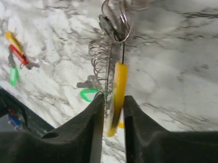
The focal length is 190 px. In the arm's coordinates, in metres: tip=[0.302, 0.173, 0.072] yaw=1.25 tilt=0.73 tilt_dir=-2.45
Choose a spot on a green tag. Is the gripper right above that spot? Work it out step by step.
Green tag: at (88, 94)
Spot straight below the gripper: (149, 69)
Gap right in the image ≈ -0.095 m
Gap up in the image ≈ -0.072 m
Image right, in the arm's axes = (cos(yaw), sin(yaw)) = (cos(1.25), sin(1.25)) = (0.315, 0.949)
Image up, in the arm's axes = (-sin(yaw), cos(yaw)) = (-0.949, 0.315)
Move = gap right × image right + gap up × image up = -0.095 × (0.315, 0.949) + (-0.072) × (-0.949, 0.315) = (0.038, -0.113) m
Target = tip + move = (0.302, 0.173) + (0.038, -0.113) = (0.340, 0.060) m
Length of the move = √(0.038² + (-0.113)²) = 0.119 m
Lined up (within 0.02 m)? 0.119 ≥ 0.02, so no
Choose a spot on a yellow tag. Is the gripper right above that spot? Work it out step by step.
Yellow tag: at (120, 84)
Spot straight below the gripper: (149, 69)
Gap right in the image ≈ 0.010 m (as if seen from straight overhead; perspective puts the point's pixel left of the landing spot)
Gap up in the image ≈ 0.019 m (as if seen from straight overhead; perspective puts the point's pixel below the landing spot)
Image right, in the arm's axes = (cos(yaw), sin(yaw)) = (cos(1.25), sin(1.25)) = (0.315, 0.949)
Image up, in the arm's axes = (-sin(yaw), cos(yaw)) = (-0.949, 0.315)
Move = gap right × image right + gap up × image up = 0.010 × (0.315, 0.949) + 0.019 × (-0.949, 0.315) = (-0.015, 0.015) m
Target = tip + move = (0.302, 0.173) + (-0.015, 0.015) = (0.287, 0.188) m
Length of the move = √((-0.015)² + 0.015²) = 0.021 m
Lined up (within 0.02 m)? 0.021 ≥ 0.02, so no
